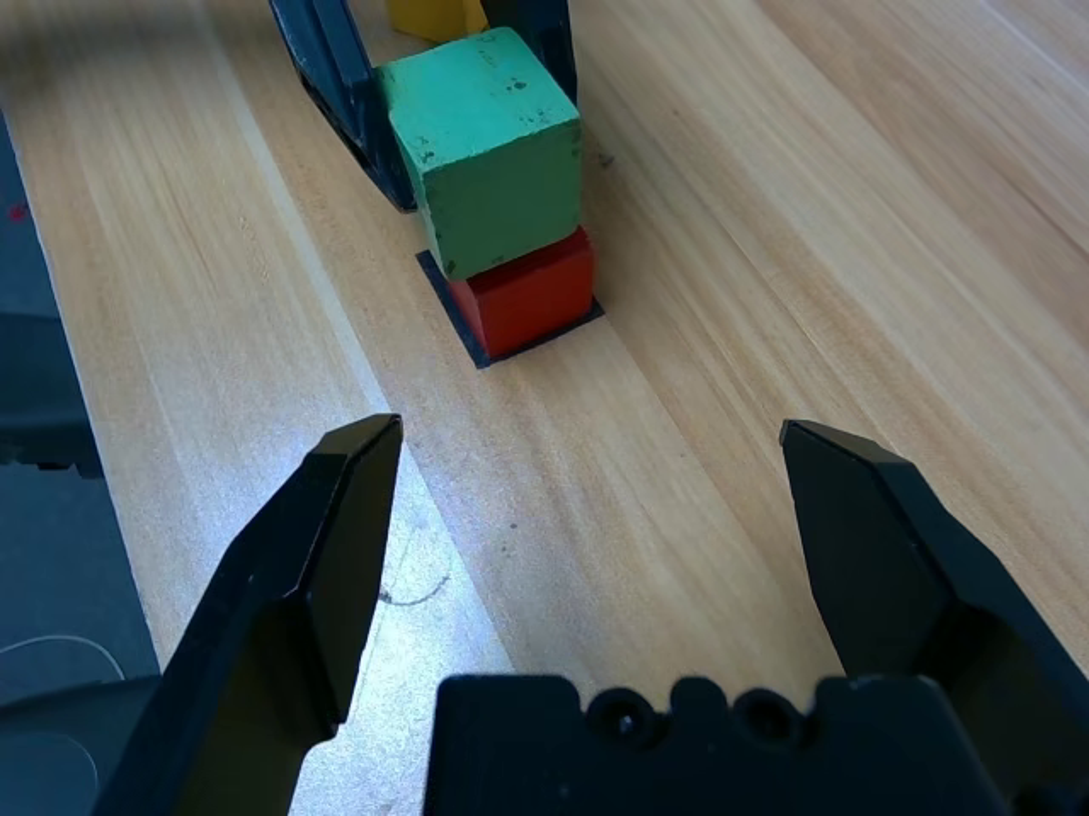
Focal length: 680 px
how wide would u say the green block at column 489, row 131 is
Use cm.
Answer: 4.1 cm
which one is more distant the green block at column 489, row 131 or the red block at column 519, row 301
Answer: the red block
